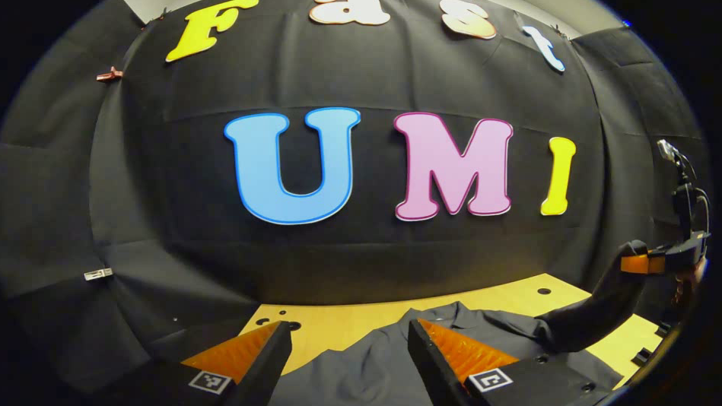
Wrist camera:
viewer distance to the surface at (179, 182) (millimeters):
532
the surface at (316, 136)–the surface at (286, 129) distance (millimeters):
79
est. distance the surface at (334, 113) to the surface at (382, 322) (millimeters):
642
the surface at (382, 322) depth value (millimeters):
596
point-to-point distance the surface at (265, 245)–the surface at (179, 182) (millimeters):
321
